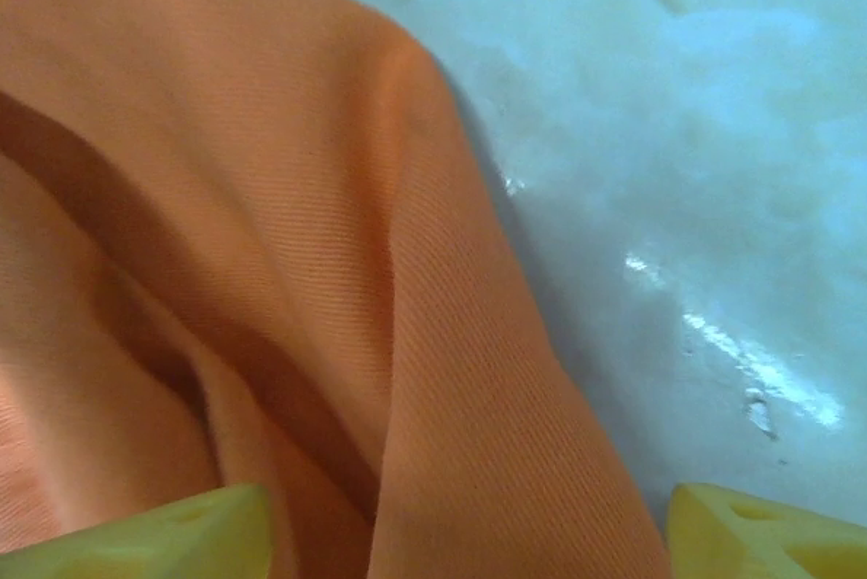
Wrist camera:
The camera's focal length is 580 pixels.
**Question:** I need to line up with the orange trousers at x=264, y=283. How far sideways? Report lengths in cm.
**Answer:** 5.3 cm left to line up with the orange trousers at x=264, y=283.

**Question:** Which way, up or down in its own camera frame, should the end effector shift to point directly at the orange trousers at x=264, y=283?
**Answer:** In the picture, up.

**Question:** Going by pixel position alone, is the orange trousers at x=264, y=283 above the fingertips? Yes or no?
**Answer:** Yes.

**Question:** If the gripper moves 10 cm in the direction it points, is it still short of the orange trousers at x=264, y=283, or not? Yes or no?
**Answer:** no

